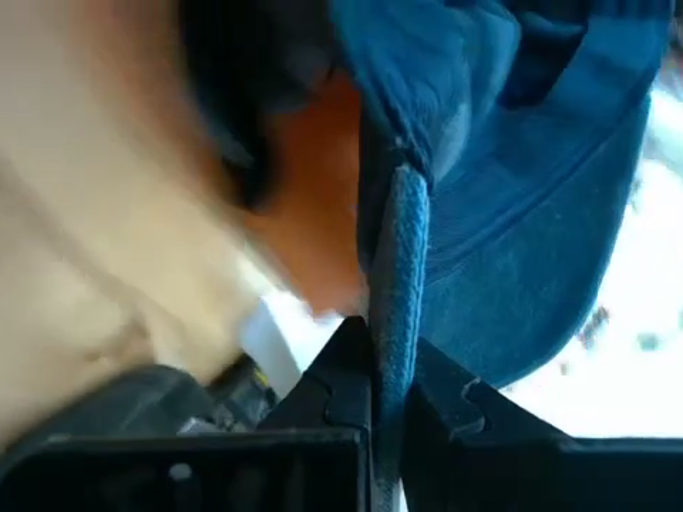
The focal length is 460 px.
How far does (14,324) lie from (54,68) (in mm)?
165

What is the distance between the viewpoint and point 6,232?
0.748 feet

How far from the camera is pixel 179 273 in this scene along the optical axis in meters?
0.402

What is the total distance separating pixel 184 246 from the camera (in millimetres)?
377

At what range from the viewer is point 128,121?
0.800 feet

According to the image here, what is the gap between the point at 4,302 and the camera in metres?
0.257

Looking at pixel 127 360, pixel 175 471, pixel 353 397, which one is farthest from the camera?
pixel 127 360

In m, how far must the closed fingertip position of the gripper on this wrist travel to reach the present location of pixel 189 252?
0.315

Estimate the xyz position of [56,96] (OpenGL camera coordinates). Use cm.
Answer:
(-12.6, 7.1, -20.2)

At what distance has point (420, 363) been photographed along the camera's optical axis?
8.1 cm

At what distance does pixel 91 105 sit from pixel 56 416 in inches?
11.33

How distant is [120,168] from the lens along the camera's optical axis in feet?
0.859

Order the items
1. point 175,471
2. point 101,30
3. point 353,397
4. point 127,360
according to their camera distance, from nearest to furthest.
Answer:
point 175,471 → point 353,397 → point 101,30 → point 127,360

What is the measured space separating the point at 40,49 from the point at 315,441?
0.214m

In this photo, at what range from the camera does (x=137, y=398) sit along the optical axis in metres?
0.406

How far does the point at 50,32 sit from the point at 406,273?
0.186 meters

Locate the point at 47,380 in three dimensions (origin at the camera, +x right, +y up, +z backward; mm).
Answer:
(-222, -94, -343)

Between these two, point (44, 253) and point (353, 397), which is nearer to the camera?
point (353, 397)

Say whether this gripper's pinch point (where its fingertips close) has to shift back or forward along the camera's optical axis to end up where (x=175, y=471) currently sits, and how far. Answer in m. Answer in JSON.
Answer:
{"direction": "back", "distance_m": 0.074}

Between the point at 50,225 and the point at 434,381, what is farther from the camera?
the point at 50,225

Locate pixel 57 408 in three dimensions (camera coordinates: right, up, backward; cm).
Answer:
(-24.0, -12.9, -38.4)

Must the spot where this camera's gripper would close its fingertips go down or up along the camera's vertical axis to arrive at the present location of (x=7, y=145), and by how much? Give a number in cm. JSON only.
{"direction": "up", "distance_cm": 6.8}

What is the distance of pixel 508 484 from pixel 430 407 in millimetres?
22

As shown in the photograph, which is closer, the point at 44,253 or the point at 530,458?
the point at 530,458

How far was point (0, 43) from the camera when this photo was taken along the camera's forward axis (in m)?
0.172

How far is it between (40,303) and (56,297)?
10 millimetres

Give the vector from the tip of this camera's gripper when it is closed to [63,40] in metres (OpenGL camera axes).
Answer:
(-0.124, 0.109, -0.079)
